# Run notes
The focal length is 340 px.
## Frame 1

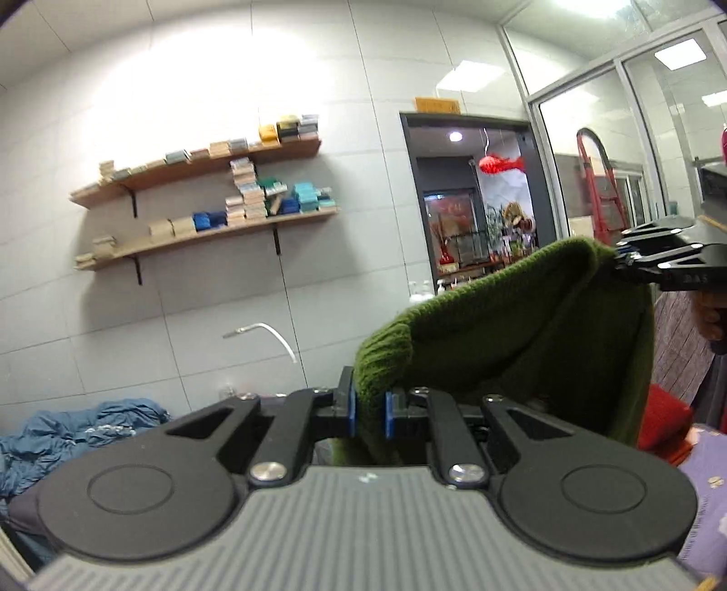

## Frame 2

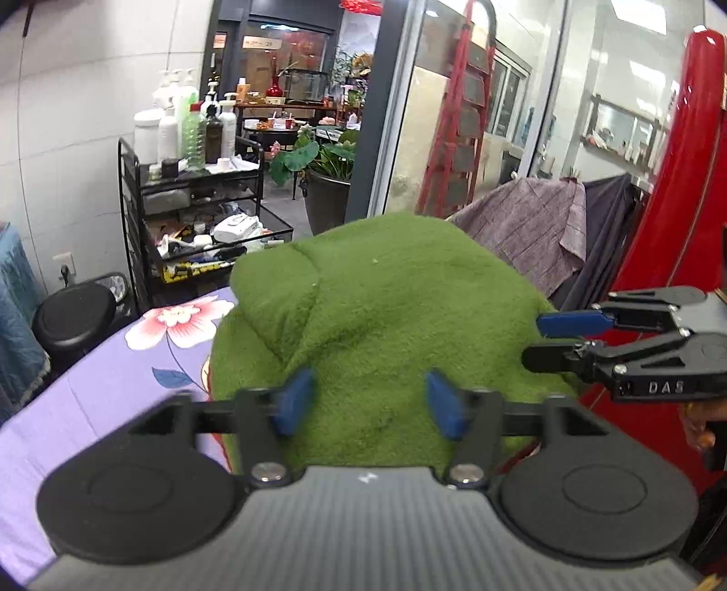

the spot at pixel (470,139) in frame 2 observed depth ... 1.94m.
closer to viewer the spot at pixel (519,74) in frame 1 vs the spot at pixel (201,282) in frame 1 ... The spot at pixel (201,282) in frame 1.
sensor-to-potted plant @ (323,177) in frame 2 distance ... 1.85m.
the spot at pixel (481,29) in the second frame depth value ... 1.54m.
